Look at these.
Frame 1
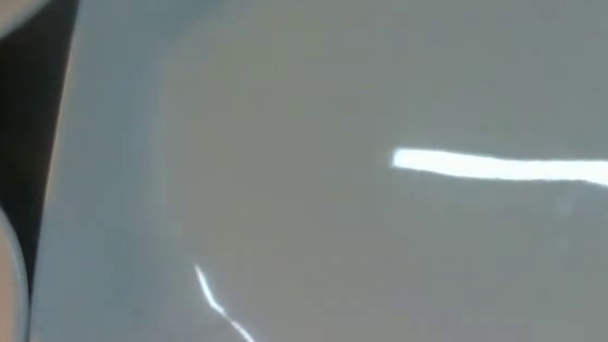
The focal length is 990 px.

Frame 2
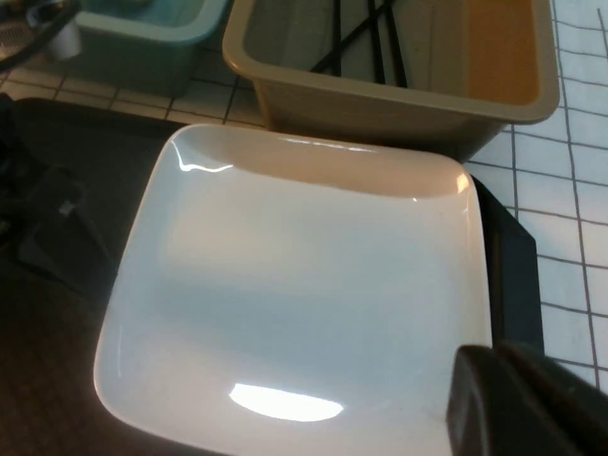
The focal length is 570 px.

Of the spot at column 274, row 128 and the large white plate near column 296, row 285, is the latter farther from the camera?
No.
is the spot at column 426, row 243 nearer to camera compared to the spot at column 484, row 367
No.
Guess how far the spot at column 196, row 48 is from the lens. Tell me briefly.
I'd estimate 17.7 inches.
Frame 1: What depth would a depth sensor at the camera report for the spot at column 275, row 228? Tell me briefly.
Close to 11.2 inches.
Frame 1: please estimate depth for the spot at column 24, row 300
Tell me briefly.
Depth: 11.0 inches.
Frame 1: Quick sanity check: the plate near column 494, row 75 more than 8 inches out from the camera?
Yes.
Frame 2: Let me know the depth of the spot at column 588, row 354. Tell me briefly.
It's about 15.3 inches away.
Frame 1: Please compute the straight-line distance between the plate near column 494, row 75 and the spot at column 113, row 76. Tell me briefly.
It's about 4.3 inches.
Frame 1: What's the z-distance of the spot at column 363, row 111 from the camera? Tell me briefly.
11.4 inches, roughly.
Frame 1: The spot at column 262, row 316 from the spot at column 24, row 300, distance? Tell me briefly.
Looks like 2.5 inches.
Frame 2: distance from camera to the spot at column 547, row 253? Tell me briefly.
Estimated at 16.9 inches.
